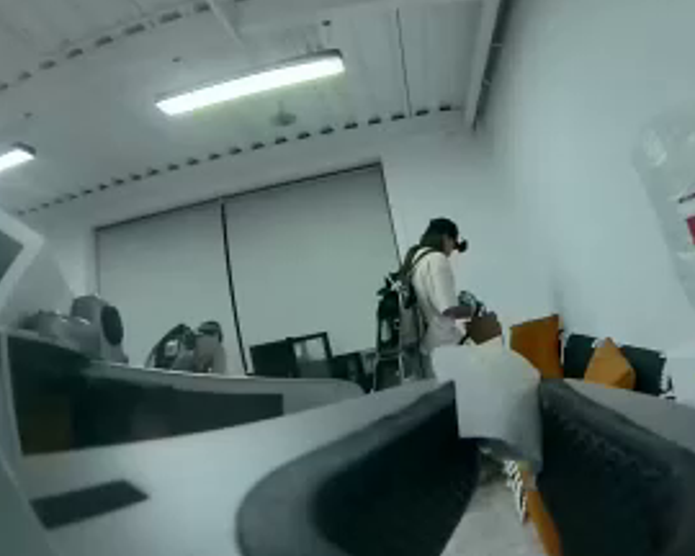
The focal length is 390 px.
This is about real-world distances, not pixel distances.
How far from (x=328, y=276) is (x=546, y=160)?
92.06 inches

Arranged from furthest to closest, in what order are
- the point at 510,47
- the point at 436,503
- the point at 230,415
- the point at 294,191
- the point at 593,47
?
the point at 294,191 → the point at 510,47 → the point at 593,47 → the point at 230,415 → the point at 436,503

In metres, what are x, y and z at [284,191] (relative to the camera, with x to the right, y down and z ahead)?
(-0.621, -0.797, 3.881)

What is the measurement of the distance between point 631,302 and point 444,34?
2.107 metres

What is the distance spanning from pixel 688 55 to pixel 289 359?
10.790ft

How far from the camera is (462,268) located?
3209 mm

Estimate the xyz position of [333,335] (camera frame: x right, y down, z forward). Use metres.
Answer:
(-0.131, 0.515, 3.736)

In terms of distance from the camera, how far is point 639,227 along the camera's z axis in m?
1.108

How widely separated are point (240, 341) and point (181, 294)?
0.751 meters

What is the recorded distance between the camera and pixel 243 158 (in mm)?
3817

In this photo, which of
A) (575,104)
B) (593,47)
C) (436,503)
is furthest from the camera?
(575,104)

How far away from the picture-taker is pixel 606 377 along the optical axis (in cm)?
122.1

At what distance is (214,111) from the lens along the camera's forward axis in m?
3.068

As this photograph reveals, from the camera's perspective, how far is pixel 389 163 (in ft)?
11.453

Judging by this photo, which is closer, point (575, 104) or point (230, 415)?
point (230, 415)

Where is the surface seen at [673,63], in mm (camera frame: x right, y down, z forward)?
(838, -567, 678)

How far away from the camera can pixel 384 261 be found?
362.6 cm

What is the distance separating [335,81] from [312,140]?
0.907m

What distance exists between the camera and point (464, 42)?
236.2 centimetres

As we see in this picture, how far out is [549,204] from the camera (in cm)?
200.7

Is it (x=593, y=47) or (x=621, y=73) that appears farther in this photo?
(x=593, y=47)

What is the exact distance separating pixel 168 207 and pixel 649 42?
13.795 ft
